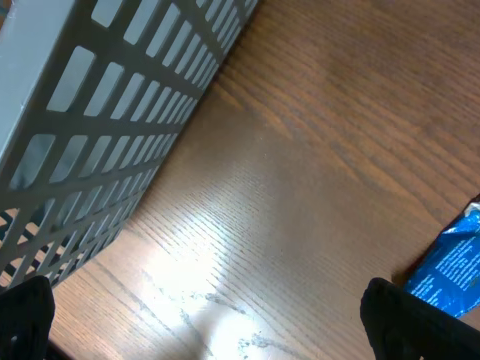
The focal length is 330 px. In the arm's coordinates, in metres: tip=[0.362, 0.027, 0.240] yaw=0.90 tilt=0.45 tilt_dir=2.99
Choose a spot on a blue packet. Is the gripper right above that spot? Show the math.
Blue packet: at (473, 263)
Where the gripper would land: (259, 196)
Error right in the image ≈ 0.184 m
Error up in the image ≈ -0.047 m
Image right, in the arm's axes = (cos(yaw), sin(yaw)) = (cos(0.90), sin(0.90)) = (0.622, 0.783)
Image up, in the arm's axes = (-sin(yaw), cos(yaw)) = (-0.783, 0.622)
Move = error right × image right + error up × image up = 0.184 × (0.622, 0.783) + (-0.047) × (-0.783, 0.622) = (0.151, 0.115) m
Goal = tip + move = (0.362, 0.027) + (0.151, 0.115) = (0.513, 0.142) m
Length of the move = √(0.151² + 0.115²) = 0.190 m
Lined up (within 0.02 m)? 0.190 ≥ 0.02, so no
